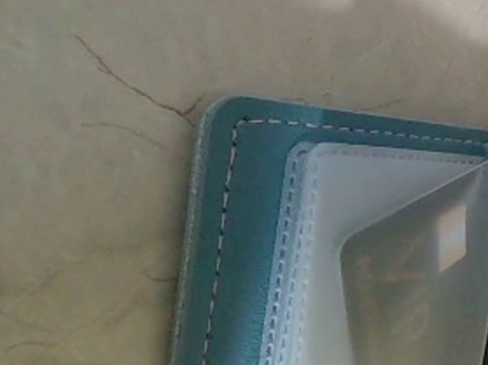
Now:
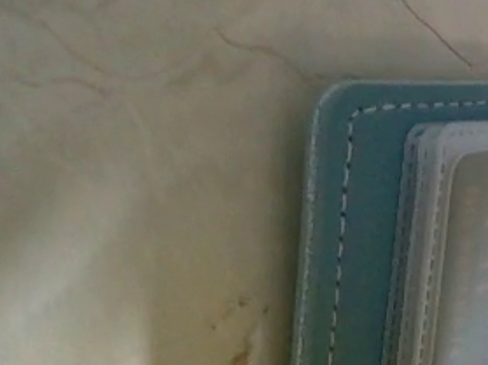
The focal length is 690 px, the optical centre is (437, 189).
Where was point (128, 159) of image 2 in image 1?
out of view
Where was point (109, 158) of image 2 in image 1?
out of view
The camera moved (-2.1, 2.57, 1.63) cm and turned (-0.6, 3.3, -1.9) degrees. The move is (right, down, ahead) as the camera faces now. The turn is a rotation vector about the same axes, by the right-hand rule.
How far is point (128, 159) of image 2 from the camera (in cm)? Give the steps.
Match in image 1: out of view, so can't triangulate
Depth ≈ 6.7 cm
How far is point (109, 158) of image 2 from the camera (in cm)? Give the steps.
Match in image 1: out of view, so can't triangulate
Depth ≈ 6.5 cm
